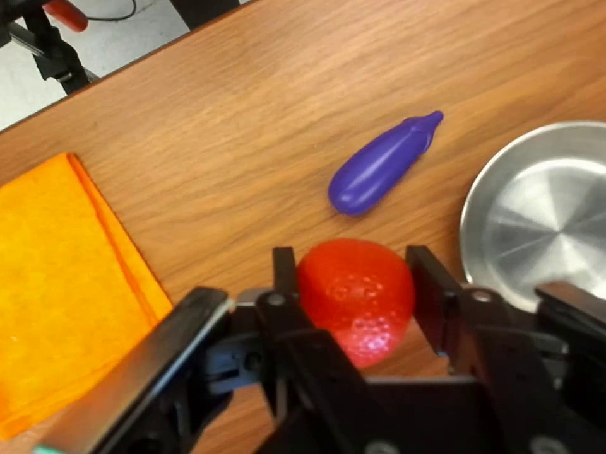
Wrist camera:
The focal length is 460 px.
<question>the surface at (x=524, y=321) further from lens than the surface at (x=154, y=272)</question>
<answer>No.</answer>
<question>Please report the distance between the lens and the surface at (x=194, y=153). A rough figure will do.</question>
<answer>The camera sees the surface at (x=194, y=153) at a depth of 313mm.</answer>
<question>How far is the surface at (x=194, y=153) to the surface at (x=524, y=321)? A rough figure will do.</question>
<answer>The surface at (x=524, y=321) lies at a distance from the surface at (x=194, y=153) of about 241mm.</answer>
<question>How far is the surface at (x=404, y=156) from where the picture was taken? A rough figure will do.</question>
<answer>The camera is separated from the surface at (x=404, y=156) by 293mm.</answer>
